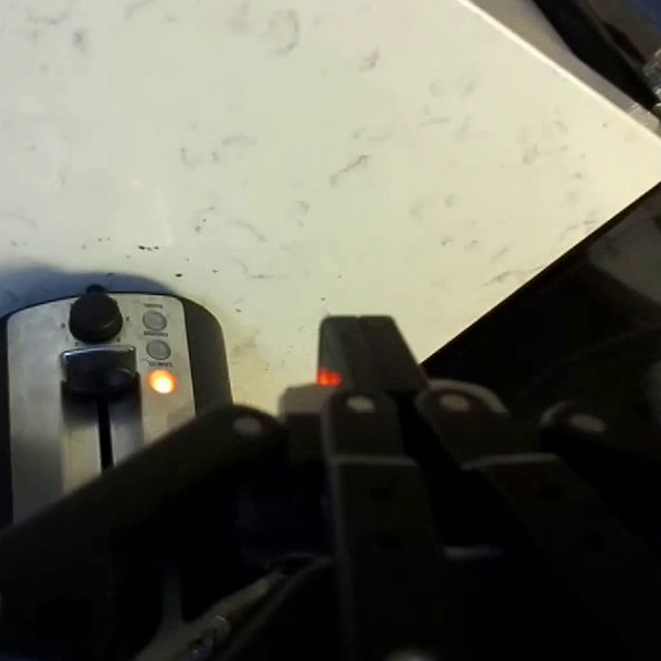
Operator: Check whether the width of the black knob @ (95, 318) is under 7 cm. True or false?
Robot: true
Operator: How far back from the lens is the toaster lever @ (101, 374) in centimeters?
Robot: 42.8 cm
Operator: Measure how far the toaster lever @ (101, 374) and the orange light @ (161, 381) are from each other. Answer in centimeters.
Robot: 3.2 cm
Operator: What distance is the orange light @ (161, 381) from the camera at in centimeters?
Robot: 42.8 cm
